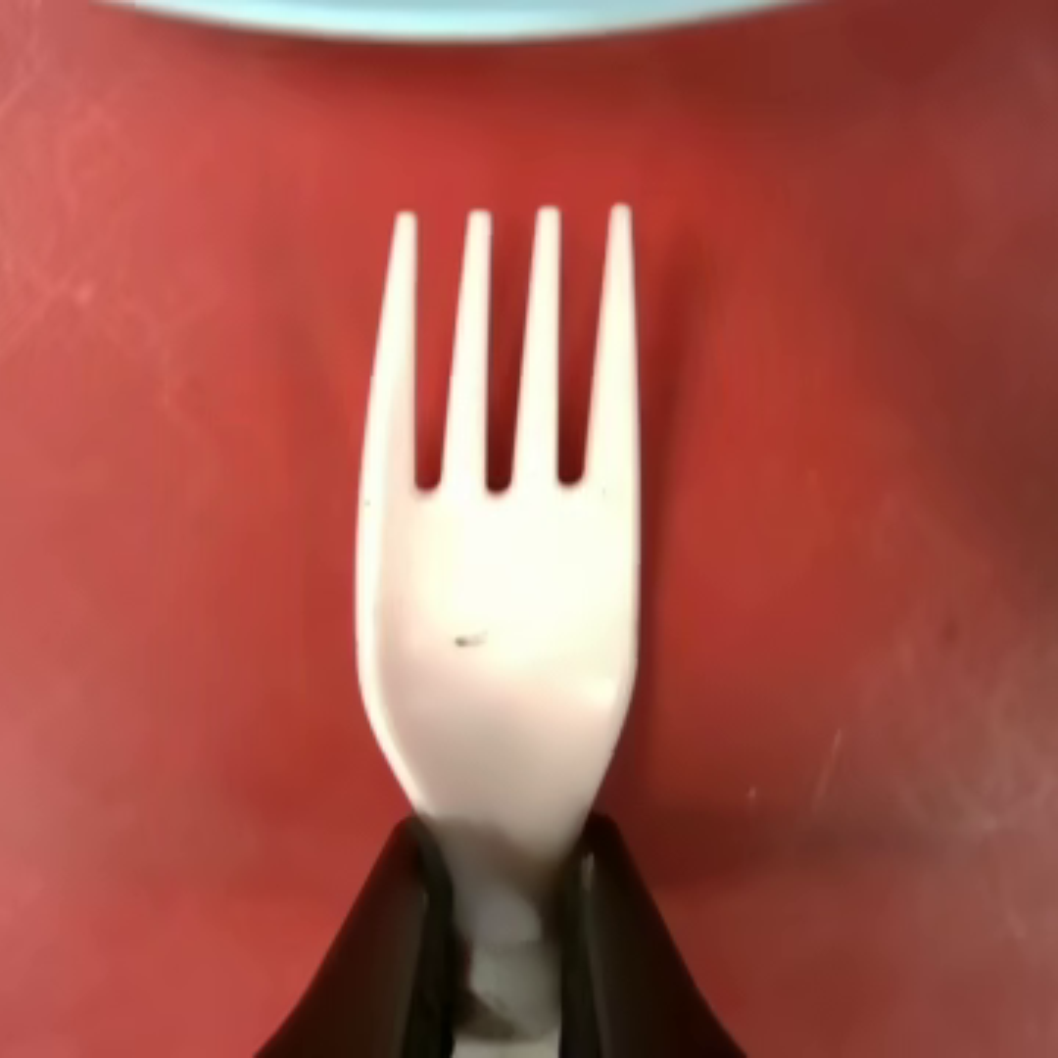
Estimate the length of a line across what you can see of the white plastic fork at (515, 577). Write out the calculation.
True size ≈ 2.5 cm
Endpoints: (357, 577), (636, 577)
Size in the image = 636 − 357 = 279 px
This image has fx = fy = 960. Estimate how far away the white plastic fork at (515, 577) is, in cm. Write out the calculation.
Distance = focal length × true size / size in the image = 960 × 2.5 / 279 = 8.6 cm
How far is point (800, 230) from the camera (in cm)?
8.4
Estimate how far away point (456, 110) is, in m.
0.08
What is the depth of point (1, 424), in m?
0.09
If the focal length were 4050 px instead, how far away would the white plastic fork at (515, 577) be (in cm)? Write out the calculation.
Distance = focal length × true size / size in the image = 4050 × 2.5 / 279 = 36.3 cm
